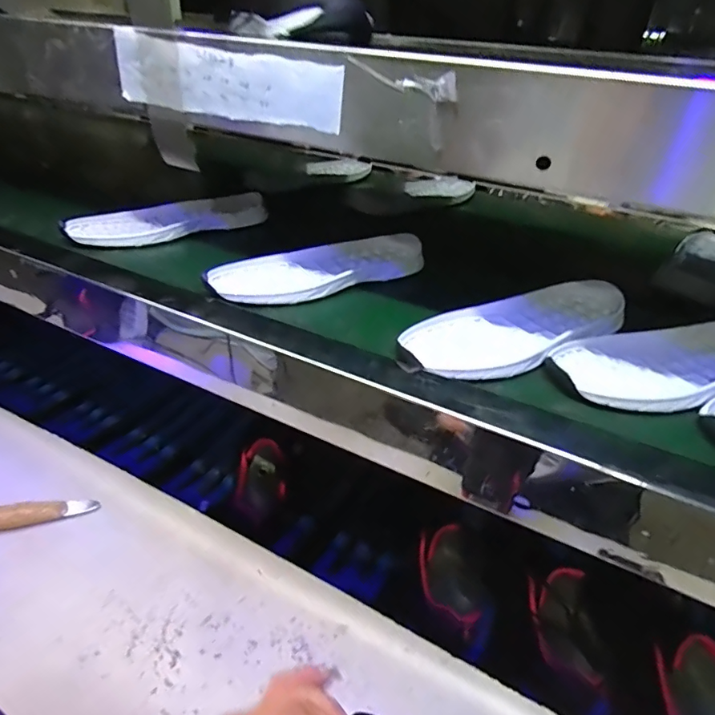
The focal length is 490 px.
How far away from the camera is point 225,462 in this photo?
81.8cm

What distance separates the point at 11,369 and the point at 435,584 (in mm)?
926

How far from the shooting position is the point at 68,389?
3.252ft

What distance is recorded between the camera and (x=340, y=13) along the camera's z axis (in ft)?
1.418

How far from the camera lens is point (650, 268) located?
0.710 m

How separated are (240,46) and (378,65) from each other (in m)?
0.133

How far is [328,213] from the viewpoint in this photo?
0.901 meters

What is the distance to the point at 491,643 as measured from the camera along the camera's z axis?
0.633m

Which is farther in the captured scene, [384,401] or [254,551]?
[384,401]

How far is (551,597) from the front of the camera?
56.7 centimetres

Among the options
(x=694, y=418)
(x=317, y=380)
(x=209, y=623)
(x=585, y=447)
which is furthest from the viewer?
(x=317, y=380)

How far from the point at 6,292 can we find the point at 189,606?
88.0 cm

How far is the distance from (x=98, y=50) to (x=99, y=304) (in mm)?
506

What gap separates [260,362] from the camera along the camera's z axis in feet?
3.856

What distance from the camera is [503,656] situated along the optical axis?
2.060 feet

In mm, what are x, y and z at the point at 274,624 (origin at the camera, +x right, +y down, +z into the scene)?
(-93, 299, 552)

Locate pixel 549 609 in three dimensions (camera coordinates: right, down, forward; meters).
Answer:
(0.218, 0.287, 0.563)

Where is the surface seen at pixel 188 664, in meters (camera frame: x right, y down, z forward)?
(-0.176, 0.320, 0.514)

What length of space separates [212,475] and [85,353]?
0.427m

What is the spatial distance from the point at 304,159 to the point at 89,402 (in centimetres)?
61.7

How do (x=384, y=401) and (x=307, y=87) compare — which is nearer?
(x=307, y=87)

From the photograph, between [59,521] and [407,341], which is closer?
[407,341]

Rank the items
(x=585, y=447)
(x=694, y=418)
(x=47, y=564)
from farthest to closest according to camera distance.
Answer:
(x=47, y=564), (x=694, y=418), (x=585, y=447)
